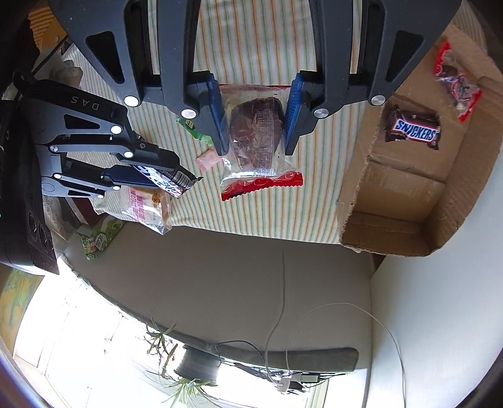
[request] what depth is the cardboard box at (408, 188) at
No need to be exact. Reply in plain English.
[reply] The cardboard box at (408, 188) sits about 19 centimetres away.
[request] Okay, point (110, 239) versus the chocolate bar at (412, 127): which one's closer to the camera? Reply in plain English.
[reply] Looks like the chocolate bar at (412, 127).
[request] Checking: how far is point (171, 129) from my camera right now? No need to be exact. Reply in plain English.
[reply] It's 23 centimetres away.
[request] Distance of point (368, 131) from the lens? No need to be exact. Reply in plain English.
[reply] Roughly 14 centimetres.
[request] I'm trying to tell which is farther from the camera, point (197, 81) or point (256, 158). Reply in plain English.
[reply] Point (256, 158) is further away.
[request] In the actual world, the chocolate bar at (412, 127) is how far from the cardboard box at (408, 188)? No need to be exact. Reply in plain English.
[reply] Somewhere around 9 centimetres.
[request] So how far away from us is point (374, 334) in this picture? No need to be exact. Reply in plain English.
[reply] Maybe 37 centimetres.
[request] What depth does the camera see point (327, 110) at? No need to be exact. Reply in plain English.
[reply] Looks like 7 centimetres.
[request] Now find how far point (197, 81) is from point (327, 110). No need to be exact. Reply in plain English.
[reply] About 5 centimetres apart.
